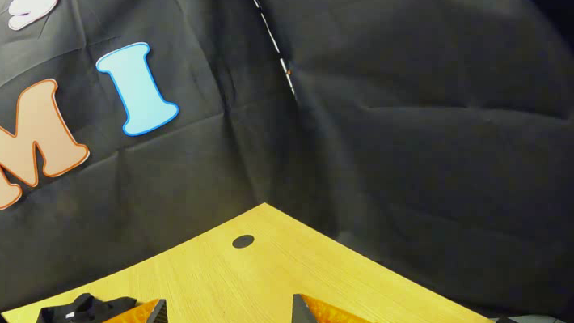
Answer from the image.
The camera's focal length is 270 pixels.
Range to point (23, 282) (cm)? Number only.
40.3

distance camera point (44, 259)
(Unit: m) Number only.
0.459

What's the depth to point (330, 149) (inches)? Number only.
37.1

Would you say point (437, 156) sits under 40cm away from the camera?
No.

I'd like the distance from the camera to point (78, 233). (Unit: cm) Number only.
53.0

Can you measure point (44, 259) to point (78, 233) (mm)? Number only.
154

